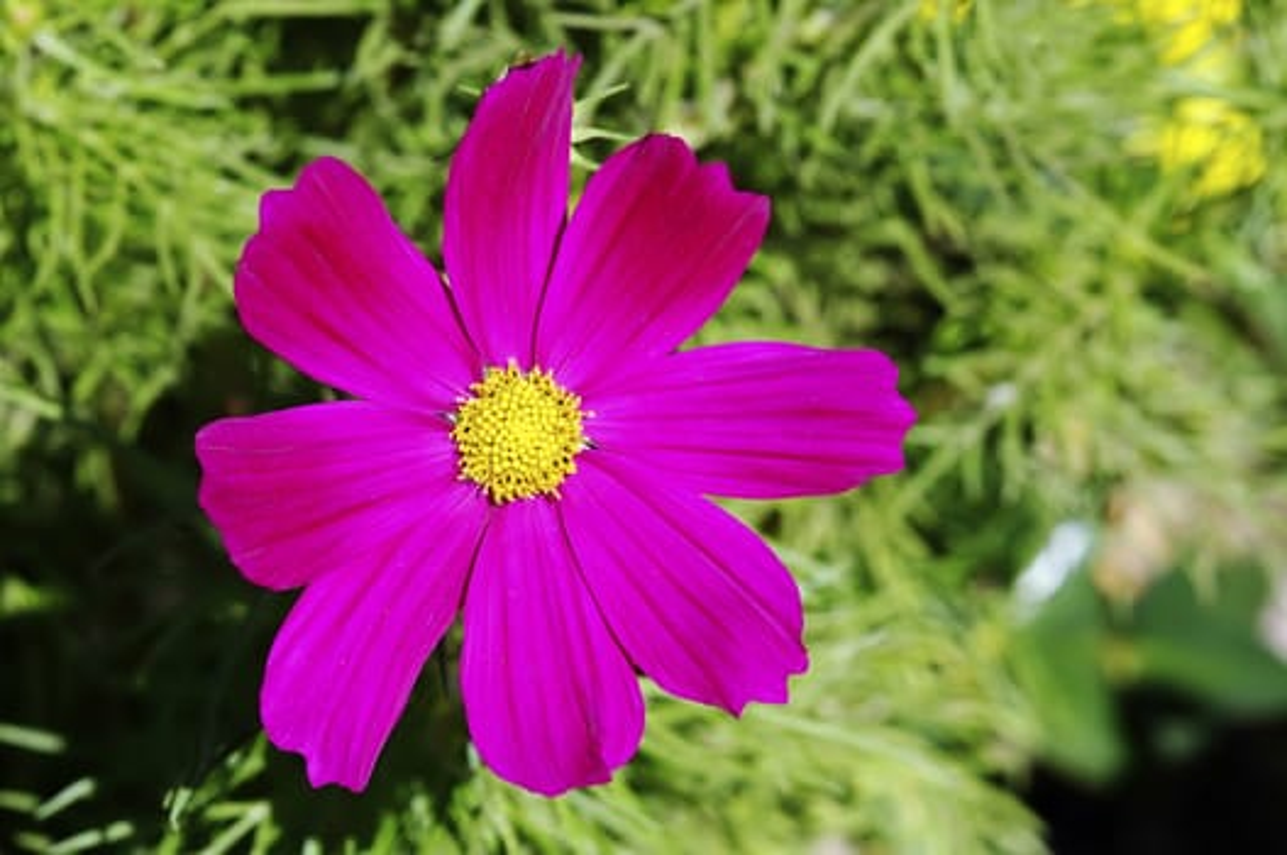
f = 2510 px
1. Check which of the surface at (x=877, y=538) and the flower disc florets is farther from the camera.
That would be the surface at (x=877, y=538).
2. Give the 3D distance separating the flower disc florets seen at (x=518, y=433) and the magenta petal seen at (x=758, y=418).
About 2.5 cm apart.
3. Depth to the surface at (x=81, y=531), please.
It's 38.2 cm away.
4. how far apart the surface at (x=877, y=538) and the cosmos flower seen at (x=526, y=450)
That's roughly 12.8 cm.
5. Which of these two is further from the camera: the surface at (x=40, y=548), the surface at (x=382, y=277)?
Looks like the surface at (x=40, y=548).
6. Give me the range from the camera to the magenta petal seen at (x=758, y=418).
About 26.5 cm.
